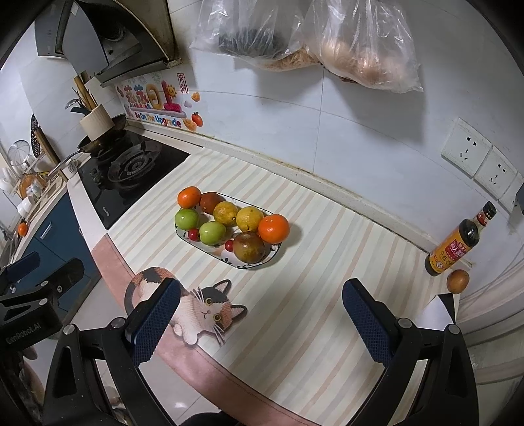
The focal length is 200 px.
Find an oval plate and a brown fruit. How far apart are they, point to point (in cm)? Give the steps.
Oval plate: at (217, 250), depth: about 44.6 cm
Brown fruit: at (210, 200), depth: about 47.7 cm
Offset in the image plane: about 11.9 cm
Depth offset = 47.7 - 44.6 = 3.1 cm
Distance = sqrt(offset in the image plane^2 + depth offset^2) = sqrt(11.9^2 + 3.1^2) = 12.3 cm
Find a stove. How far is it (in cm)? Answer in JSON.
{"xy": [124, 170], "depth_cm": 65.1}
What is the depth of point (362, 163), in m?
0.40
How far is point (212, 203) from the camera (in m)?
0.48
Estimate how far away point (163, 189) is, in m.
0.60
